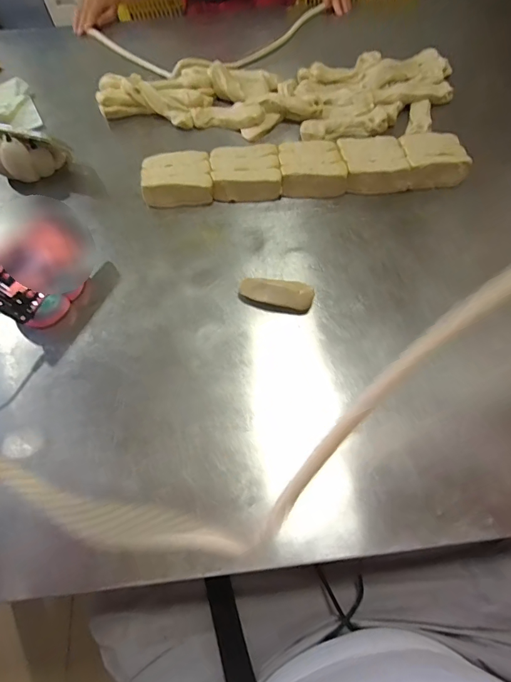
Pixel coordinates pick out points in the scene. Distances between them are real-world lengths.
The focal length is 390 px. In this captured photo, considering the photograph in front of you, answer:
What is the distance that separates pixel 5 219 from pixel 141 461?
381 millimetres

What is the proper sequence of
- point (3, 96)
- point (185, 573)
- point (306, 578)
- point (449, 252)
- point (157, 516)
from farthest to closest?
point (3, 96) → point (449, 252) → point (306, 578) → point (185, 573) → point (157, 516)

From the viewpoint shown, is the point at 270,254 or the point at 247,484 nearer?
the point at 247,484

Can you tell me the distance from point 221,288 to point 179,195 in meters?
0.191

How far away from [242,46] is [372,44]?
3.075 ft

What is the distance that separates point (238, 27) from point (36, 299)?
983 mm

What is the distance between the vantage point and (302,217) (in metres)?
0.658

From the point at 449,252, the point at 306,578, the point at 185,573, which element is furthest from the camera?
the point at 449,252

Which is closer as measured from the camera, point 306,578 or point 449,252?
point 306,578

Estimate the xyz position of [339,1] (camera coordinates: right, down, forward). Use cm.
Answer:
(19.7, -79.4, 91.2)

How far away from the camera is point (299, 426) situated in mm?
486

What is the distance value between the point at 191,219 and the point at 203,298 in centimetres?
15.9

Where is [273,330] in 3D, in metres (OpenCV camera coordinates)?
(0.026, -0.015, 0.555)

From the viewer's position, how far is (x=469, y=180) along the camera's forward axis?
0.661m

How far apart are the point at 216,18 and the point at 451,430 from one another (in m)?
1.211

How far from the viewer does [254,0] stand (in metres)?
1.041

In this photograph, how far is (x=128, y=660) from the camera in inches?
18.96

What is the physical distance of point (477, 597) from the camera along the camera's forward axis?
1.456ft

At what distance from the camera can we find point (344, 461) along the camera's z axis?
18.55 inches

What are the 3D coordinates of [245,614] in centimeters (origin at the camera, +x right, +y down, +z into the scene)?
(-1.2, 34.0, 48.5)

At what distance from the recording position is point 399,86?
0.751 metres

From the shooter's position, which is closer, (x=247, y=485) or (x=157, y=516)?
(x=157, y=516)

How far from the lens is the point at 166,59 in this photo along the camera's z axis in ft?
3.376
